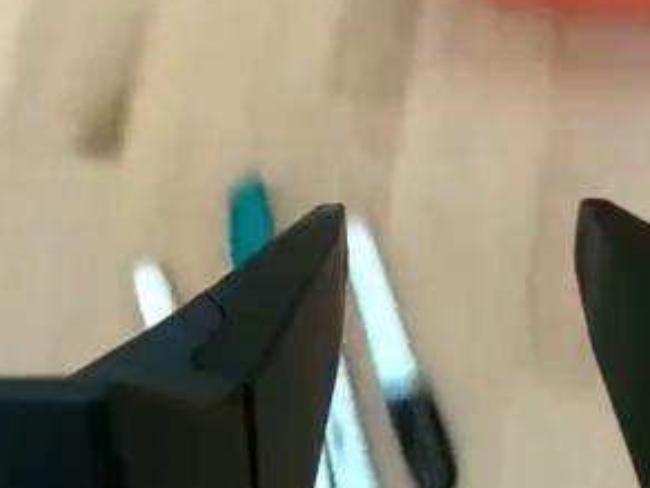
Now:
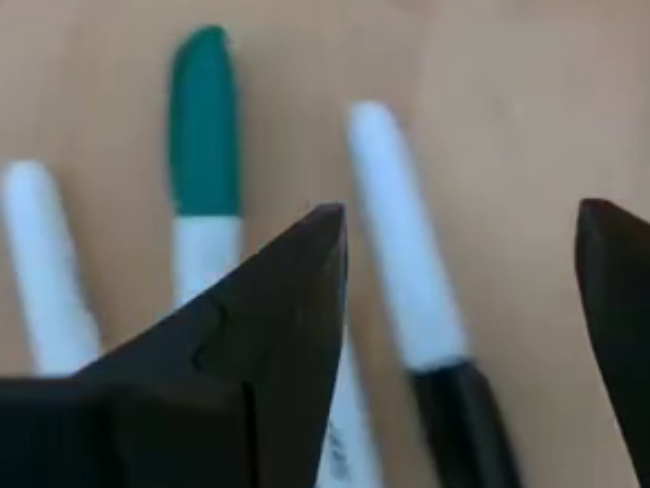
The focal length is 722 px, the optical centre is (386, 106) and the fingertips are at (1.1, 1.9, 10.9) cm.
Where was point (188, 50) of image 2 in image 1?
[239, 187]
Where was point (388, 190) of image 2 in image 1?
[367, 276]
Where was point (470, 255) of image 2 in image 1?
[421, 320]
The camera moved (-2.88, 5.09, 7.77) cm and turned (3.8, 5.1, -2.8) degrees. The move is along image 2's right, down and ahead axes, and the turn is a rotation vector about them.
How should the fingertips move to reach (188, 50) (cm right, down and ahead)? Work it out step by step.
In image 1: (239, 187)
Lens distortion: small
With the camera's turn undone = (239, 187) rotated by (-3.8, -5.1, 2.8) degrees = (164, 229)
Parallax in y = 229 - 50 = 179 px
Pixels from centre = 229 - 106 = 123 px
Depth = (focal length · move down - pixels from centre · move ahead) / parallax = (722 · 5.09 - 123 · 7.77) / 179 = (3674.98 - 955.71) / 179 = 2719.27 / 179 = 15.2 cm
Right of the camera = (x - centre x) · depth / focal length = (188 - 386) · 15.2 / 722 = -4.2 cm
Down from the camera = (y - centre y) · depth / focal length = (50 - 106) · 15.2 / 722 = -1.2 cm
Offset = (right, down, depth) - fingertips = (-4.2, -1.2, 15.2) - (1.1, 1.9, 10.9) = (-5.3, -3.1, 4.3) cm
Would closing now pinch that exact spot? no
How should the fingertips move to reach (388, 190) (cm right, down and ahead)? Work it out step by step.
In image 1: (367, 276)
Lens distortion: small
With the camera's turn undone = (367, 276) rotated by (-3.8, -5.1, 2.8) degrees = (292, 326)
Parallax in y = 326 - 190 = 136 px
Pixels from centre = 326 - 106 = 220 px
Depth = (focal length · move down - pixels from centre · move ahead) / parallax = (722 · 5.09 - 220 · 7.77) / 136 = (3674.98 - 1709.4) / 136 = 1965.58 / 136 = 14.5 cm
Right of the camera = (x - centre x) · depth / focal length = (388 - 386) · 14.5 / 722 = 0.0 cm
Down from the camera = (y - centre y) · depth / focal length = (190 - 106) · 14.5 / 722 = 1.7 cm
Offset = (right, down, depth) - fingertips = (0.0, 1.7, 14.5) - (1.1, 1.9, 10.9) = (-1.1, -0.2, 3.6) cm
Would closing now pinch that exact spot? no
